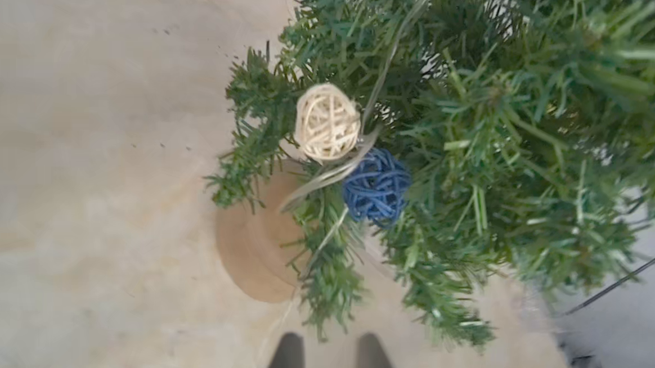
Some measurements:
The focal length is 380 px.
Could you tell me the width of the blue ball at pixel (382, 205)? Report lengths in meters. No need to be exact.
About 0.02 m across.
